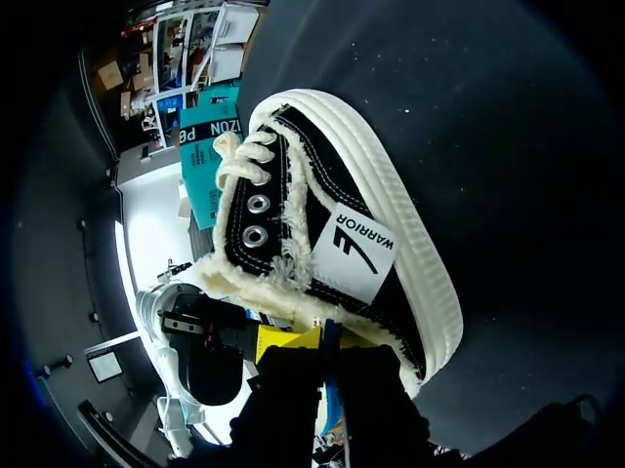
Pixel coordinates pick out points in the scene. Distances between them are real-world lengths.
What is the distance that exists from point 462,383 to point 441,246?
0.105 meters

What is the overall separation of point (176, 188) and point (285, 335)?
2.893 metres

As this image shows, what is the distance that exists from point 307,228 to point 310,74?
6.47 inches

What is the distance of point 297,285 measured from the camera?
0.077m

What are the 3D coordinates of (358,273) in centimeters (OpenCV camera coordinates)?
(1.4, 1.1, 8.6)

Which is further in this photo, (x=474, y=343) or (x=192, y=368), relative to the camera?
(x=192, y=368)

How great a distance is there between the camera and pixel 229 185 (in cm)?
9.1

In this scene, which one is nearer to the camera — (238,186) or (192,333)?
(238,186)

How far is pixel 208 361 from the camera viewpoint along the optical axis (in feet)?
0.473

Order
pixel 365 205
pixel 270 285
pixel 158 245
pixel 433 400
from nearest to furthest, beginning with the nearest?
pixel 270 285
pixel 365 205
pixel 433 400
pixel 158 245

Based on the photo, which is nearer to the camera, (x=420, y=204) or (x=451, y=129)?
(x=451, y=129)

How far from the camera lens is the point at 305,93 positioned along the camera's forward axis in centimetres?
11.0

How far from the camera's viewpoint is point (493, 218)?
71mm

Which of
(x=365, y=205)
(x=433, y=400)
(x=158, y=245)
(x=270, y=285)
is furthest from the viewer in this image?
(x=158, y=245)

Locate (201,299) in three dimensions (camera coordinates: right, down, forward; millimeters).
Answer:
(-121, 51, 170)

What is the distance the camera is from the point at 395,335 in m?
0.083

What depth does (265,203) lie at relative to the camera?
0.294ft

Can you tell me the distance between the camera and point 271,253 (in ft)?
0.261

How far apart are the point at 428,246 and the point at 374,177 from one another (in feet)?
0.152

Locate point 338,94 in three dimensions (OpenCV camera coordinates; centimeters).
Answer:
(1.0, -11.9, 12.6)

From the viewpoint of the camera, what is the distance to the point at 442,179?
0.089 m

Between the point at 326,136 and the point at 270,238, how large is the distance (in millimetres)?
66

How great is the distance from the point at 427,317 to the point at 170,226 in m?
2.835
